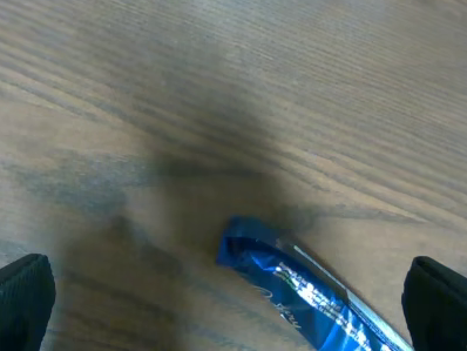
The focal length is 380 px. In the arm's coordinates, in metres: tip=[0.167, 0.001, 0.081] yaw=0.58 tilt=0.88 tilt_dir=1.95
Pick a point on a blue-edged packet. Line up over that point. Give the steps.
Blue-edged packet: at (320, 308)
Going straight down, the gripper lands at: (173, 287)
Offset right in the image ≈ 0.068 m
Offset up in the image ≈ -0.009 m
Image right, in the arm's axes = (cos(yaw), sin(yaw)) = (cos(0.58), sin(0.58)) = (0.836, 0.548)
Image up, in the arm's axes = (-sin(yaw), cos(yaw)) = (-0.548, 0.836)
Move = offset right × image right + offset up × image up = 0.068 × (0.836, 0.548) + (-0.009) × (-0.548, 0.836) = (0.062, 0.030) m
New position = tip + move = (0.167, 0.001) + (0.062, 0.030) = (0.229, 0.031) m
Distance to move = √(0.062² + 0.030²) = 0.069 m
Lined up to begin with (within 0.02 m)? 0.069 ≥ 0.02, so no
